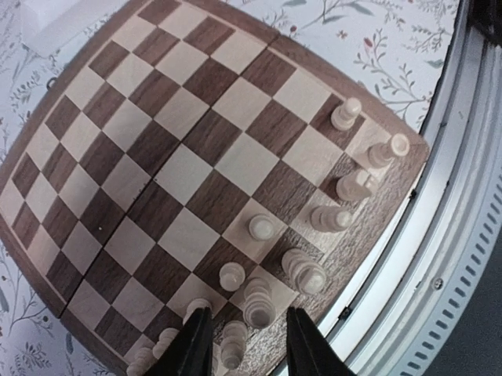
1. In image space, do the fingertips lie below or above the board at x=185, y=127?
below
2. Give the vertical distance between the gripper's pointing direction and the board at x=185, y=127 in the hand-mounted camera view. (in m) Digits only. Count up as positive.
+0.047
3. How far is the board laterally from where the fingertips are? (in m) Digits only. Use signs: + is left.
+0.043
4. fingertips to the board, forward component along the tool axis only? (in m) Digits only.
0.110
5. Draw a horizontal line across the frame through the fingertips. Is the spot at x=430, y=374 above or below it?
below
